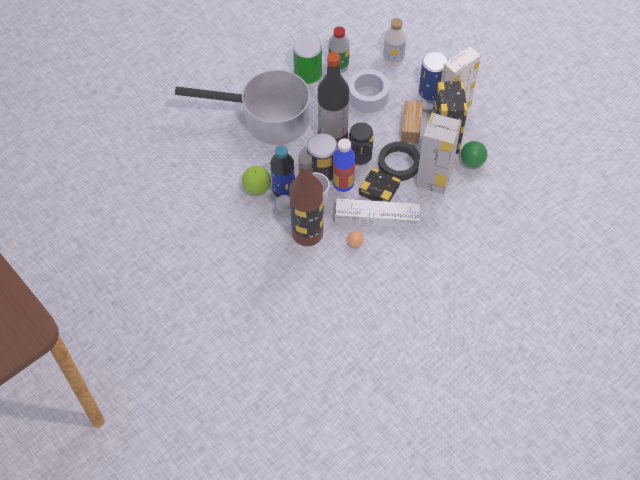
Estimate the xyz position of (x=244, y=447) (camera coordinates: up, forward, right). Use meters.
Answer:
(-0.440, 2.080, -0.160)

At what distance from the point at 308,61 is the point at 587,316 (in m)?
0.942

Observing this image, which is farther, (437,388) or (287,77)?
(287,77)

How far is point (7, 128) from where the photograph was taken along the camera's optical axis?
8.287 ft

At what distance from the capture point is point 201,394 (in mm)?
2143

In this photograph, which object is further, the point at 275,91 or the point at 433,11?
the point at 433,11

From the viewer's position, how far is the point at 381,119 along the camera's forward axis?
2.533 metres

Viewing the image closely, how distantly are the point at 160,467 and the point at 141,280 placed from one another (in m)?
0.456

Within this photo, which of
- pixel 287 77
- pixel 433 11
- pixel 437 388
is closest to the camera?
pixel 437 388

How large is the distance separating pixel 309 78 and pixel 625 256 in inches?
36.12

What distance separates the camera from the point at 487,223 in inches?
93.19

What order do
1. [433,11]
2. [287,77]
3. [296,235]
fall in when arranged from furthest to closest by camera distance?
[433,11] > [287,77] > [296,235]

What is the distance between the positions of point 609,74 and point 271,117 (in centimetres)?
90.6

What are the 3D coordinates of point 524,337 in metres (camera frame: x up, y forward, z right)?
(-0.220, 2.209, 0.461)

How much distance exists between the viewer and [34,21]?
2.719 metres

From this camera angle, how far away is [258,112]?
2.543 meters

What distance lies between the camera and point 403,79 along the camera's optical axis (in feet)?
8.538

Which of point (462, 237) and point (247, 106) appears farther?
point (247, 106)

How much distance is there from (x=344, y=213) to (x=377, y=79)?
42.5 centimetres

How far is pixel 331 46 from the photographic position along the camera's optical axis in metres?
2.539

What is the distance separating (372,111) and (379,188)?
0.259 meters

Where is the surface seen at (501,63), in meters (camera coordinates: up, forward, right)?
(0.473, 2.629, 0.487)

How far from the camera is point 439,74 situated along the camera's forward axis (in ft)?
8.109
